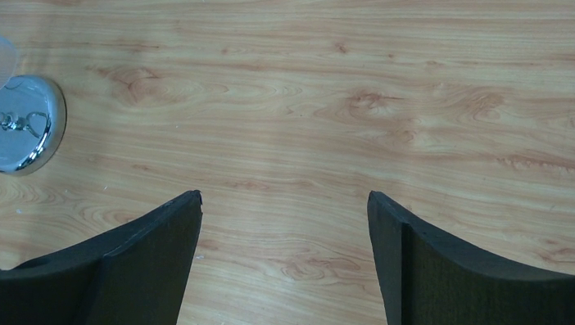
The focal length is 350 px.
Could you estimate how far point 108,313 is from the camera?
80 millimetres
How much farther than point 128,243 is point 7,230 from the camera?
406 millimetres
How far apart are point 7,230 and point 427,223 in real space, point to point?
586 millimetres
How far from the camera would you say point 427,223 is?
105 millimetres
